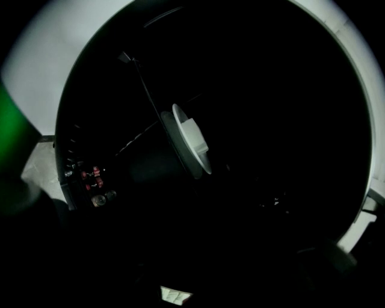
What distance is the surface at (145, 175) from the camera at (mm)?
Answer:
Around 360 millimeters.
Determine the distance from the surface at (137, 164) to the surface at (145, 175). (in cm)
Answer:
Around 6.1 centimeters.
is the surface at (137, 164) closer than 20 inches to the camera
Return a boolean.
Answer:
True
